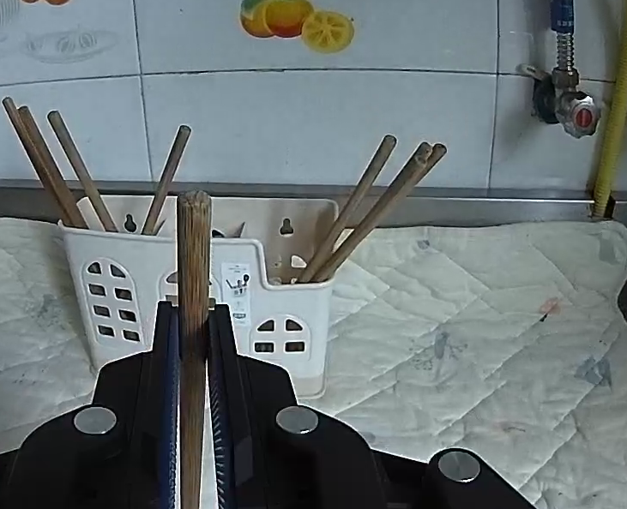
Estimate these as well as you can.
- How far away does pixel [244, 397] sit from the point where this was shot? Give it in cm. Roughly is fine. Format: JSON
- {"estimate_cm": 9}
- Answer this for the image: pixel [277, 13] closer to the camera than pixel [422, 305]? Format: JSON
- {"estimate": true}
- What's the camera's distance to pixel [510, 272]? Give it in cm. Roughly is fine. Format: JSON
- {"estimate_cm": 49}
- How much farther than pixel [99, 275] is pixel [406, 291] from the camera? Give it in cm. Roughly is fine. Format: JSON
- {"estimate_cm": 14}
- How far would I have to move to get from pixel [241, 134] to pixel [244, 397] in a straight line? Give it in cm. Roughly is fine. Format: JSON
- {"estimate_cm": 41}
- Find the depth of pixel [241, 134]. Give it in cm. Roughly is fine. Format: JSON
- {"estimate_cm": 48}
